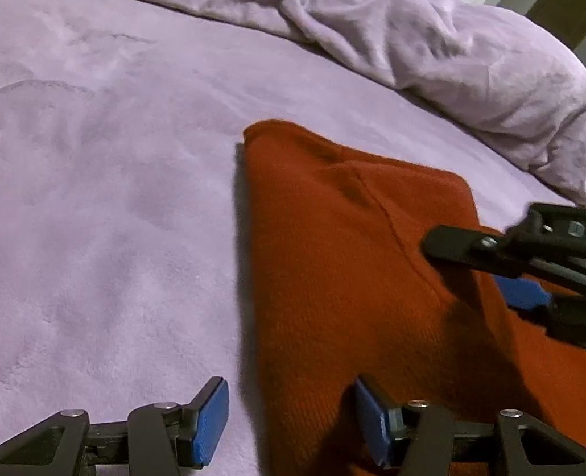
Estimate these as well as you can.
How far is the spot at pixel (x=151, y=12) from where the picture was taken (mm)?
434 millimetres, roughly.
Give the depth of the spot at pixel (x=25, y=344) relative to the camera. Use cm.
Close to 14 centimetres.
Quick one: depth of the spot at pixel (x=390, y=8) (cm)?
Close to 55 centimetres.
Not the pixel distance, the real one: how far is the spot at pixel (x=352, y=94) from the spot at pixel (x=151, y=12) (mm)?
Approximately 261 millimetres.
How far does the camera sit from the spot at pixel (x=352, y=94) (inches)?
19 inches or so.
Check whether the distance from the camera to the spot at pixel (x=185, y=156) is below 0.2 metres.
No.
